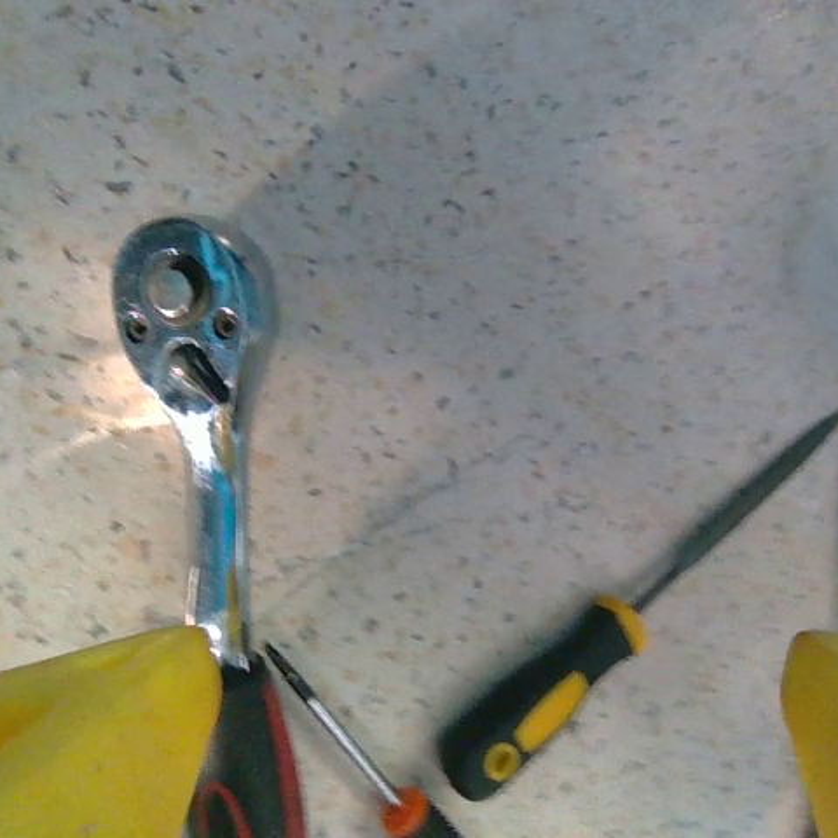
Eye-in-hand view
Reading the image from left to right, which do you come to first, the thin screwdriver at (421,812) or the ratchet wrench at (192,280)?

The ratchet wrench

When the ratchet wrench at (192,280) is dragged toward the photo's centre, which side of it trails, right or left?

Left

